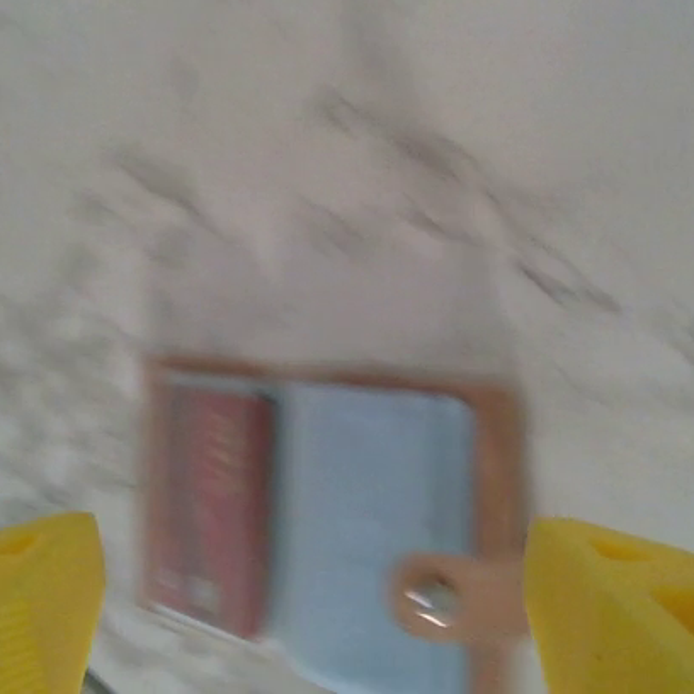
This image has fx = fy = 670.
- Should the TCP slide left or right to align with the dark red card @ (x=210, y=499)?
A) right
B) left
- B
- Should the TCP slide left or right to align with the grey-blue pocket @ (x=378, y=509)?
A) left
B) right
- B
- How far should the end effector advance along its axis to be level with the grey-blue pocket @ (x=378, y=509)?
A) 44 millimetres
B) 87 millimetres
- B
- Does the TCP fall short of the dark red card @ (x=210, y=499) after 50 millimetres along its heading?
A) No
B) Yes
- B
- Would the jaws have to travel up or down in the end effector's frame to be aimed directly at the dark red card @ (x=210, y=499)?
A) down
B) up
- A
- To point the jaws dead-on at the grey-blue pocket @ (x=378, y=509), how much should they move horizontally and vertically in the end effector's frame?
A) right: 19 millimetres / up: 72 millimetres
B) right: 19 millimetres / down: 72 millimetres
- B
